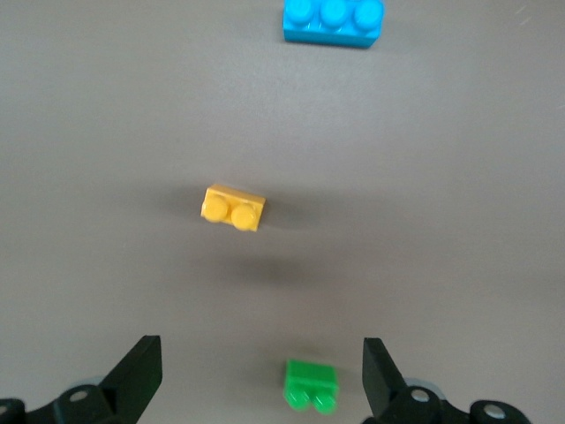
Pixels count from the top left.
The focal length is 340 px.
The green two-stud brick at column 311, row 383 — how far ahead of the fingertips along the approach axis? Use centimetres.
24 centimetres.
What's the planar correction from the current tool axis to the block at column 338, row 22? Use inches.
Right 2 inches, up 9 inches.
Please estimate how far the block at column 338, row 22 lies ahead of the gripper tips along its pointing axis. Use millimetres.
172 millimetres.
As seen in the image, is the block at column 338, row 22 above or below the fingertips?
Above.
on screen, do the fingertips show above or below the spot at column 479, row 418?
Above.
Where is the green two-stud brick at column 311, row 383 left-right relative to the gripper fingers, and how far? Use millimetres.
Right 42 millimetres.
